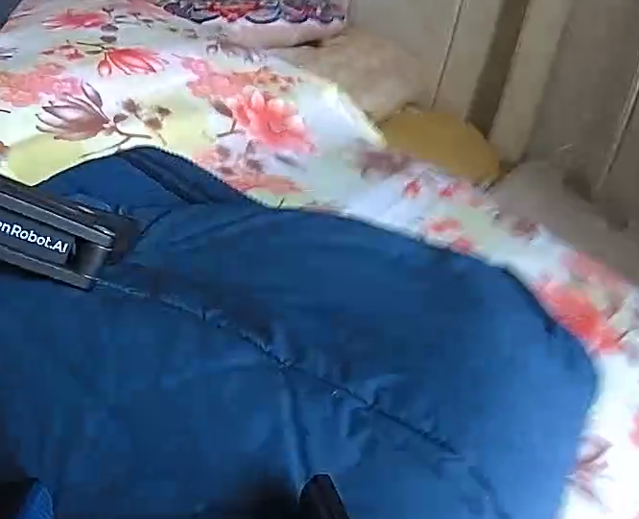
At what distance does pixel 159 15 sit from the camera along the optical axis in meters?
0.581

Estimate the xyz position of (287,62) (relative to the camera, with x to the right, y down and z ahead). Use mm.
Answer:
(-25, -199, 578)

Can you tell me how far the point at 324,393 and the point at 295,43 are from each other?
0.972 meters

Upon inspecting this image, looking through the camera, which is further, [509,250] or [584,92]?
[584,92]

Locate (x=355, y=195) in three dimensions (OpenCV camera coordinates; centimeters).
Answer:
(2.8, -4.9, 45.2)

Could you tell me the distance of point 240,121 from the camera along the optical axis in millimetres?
482

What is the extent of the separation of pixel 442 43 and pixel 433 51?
28 millimetres

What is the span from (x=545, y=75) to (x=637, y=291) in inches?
28.68

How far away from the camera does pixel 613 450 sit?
0.295 m

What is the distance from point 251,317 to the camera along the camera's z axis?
162 mm

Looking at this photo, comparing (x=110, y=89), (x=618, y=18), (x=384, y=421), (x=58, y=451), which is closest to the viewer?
(x=58, y=451)

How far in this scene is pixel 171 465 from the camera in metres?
0.125

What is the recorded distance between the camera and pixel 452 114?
3.867ft

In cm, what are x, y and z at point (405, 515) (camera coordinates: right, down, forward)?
(2.2, 5.8, 12.9)

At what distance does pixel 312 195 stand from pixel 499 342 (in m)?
0.275

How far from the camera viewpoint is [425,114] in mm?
1122

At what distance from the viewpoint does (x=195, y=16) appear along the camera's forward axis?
0.971 m

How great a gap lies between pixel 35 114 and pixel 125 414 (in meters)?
0.317

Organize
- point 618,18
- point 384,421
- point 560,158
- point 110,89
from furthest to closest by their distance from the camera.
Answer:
point 560,158 > point 618,18 > point 110,89 > point 384,421

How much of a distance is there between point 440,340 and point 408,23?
1.134 m

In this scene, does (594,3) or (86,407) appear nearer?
(86,407)

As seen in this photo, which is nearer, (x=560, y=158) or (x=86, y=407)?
(x=86, y=407)

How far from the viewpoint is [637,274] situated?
0.839 metres
